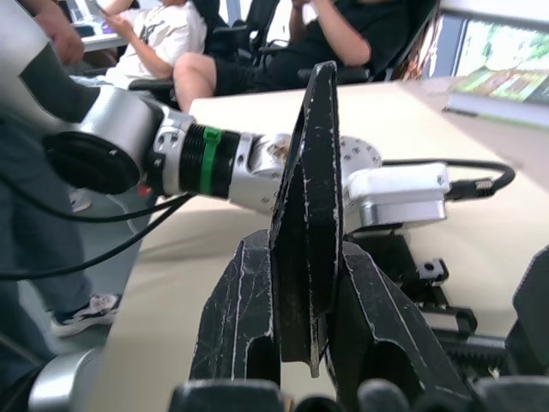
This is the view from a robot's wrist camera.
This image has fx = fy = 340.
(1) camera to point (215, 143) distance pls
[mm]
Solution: Maybe 252 mm.
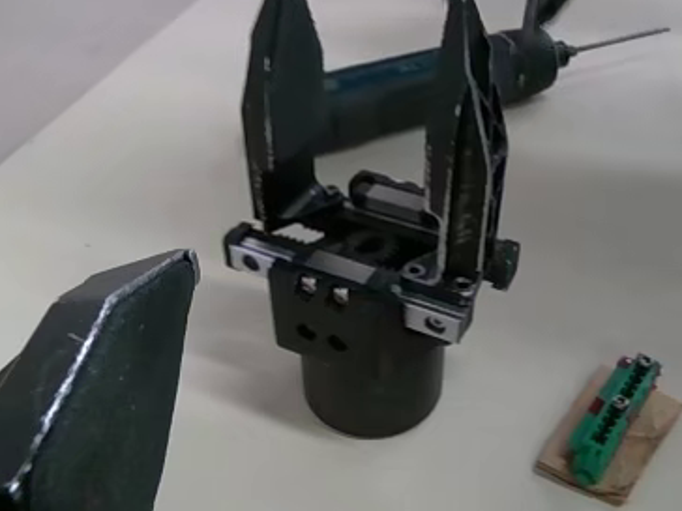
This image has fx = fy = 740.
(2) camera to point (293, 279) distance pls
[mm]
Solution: Maybe 204 mm.
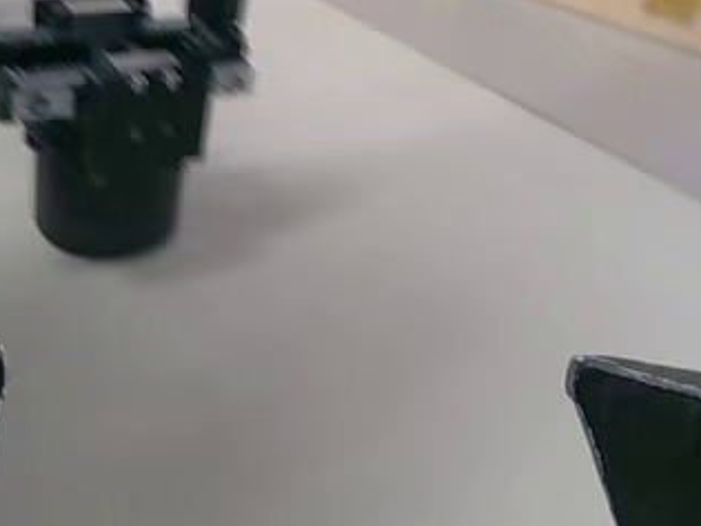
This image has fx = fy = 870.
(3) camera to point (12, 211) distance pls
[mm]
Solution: Maybe 270 mm.
